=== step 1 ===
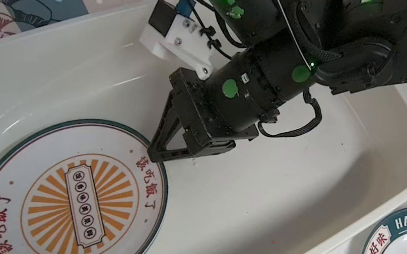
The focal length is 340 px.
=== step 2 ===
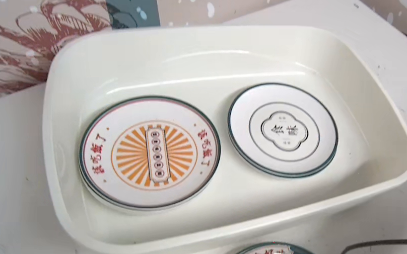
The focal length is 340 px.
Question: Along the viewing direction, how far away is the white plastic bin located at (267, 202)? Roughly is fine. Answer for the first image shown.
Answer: 15in from the camera.

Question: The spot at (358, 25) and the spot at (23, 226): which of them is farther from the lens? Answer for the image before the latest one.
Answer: It would be the spot at (23, 226).

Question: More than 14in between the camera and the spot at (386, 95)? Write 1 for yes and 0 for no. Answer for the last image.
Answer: 1

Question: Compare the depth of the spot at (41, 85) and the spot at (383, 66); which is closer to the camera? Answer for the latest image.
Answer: Looks like the spot at (41, 85).

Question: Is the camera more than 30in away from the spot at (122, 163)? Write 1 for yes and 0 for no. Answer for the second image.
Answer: 0

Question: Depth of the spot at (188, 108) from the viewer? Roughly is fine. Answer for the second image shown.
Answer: Roughly 21in.

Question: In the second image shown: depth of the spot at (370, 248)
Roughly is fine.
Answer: The depth is 17in.

